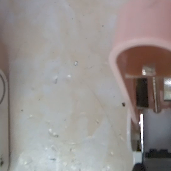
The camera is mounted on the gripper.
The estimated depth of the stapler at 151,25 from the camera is 49 mm.
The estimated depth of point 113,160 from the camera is 127 mm.
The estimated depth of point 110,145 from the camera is 127 mm.
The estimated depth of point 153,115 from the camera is 94 mm.
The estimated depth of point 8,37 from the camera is 147 mm.
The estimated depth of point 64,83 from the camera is 136 mm.
